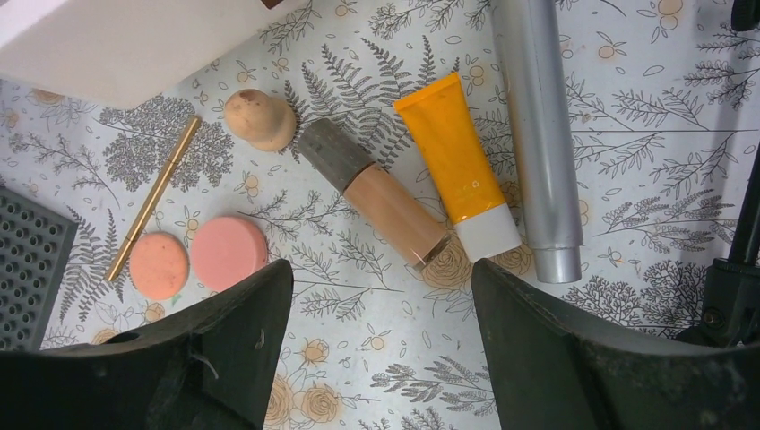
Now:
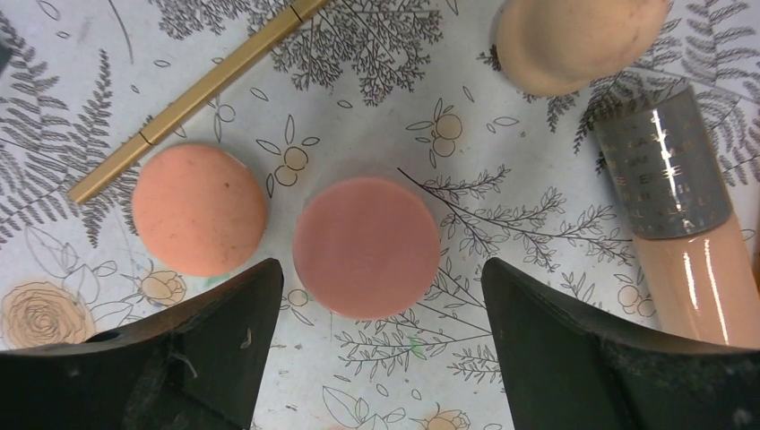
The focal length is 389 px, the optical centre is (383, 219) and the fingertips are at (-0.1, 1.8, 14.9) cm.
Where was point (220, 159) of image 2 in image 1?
[159, 236]
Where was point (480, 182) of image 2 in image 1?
[276, 202]
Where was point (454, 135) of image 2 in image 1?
[255, 184]
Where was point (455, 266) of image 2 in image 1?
[281, 250]
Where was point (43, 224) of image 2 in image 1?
[100, 298]
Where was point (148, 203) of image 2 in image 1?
[135, 269]
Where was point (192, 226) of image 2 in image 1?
[154, 273]
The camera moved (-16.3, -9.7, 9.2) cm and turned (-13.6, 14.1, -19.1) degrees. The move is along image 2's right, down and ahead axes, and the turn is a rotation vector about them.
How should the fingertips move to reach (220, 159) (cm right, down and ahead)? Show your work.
Same point in image 1: (159, 236)
Lens distortion: small
With the camera's turn undone = (159, 236) rotated by (13.6, -14.1, 19.1) degrees = (19, 24)
Parallax in x = 19 - 220 = -201 px
Pixels from centre = 19 - 383 = -364 px
Depth = (focal length × move right - pixels from centre × move ahead) / parallax = (389 × (-16.3) - (-364) × 9.2) / (-201) = (-6340.7 - (-3348.8)) / (-201) = -2991.9 / (-201) = 14.9 cm
Right of the camera = (x - centre x) × depth / focal length = (220 - 383) × 14.9 / 389 = -6.2 cm
Down from the camera = (y - centre y) × depth / focal length = (159 - 219) × 14.9 / 389 = -2.3 cm
From the fingertips = (right, down, depth) - fingertips = (-6.2, -2.3, 14.9) - (-0.1, 1.8, 14.9) = (-6.1, -4.1, 0.0) cm
Would closing now pinch that exact spot? no
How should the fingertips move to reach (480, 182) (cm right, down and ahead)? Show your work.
Same point in image 1: (276, 202)
Lens distortion: small
With the camera's turn undone = (276, 202) rotated by (13.6, -14.1, 19.1) degrees = (186, 43)
Parallax in x = 186 - 480 = -294 px
Pixels from centre = 186 - 383 = -197 px
Depth = (focal length × move right - pixels from centre × move ahead) / parallax = (389 × (-16.3) - (-197) × 9.2) / (-294) = (-6340.7 - (-1812.4)) / (-294) = -4528.3 / (-294) = 15.4 cm
Right of the camera = (x - centre x) × depth / focal length = (480 - 383) × 15.4 / 389 = 3.8 cm
Down from the camera = (y - centre y) × depth / focal length = (182 - 219) × 15.4 / 389 = -1.5 cm
From the fingertips = (right, down, depth) - fingertips = (3.8, -1.5, 15.4) - (-0.1, 1.8, 14.9) = (3.9, -3.3, 0.5) cm
Would closing now pinch that exact spot? no
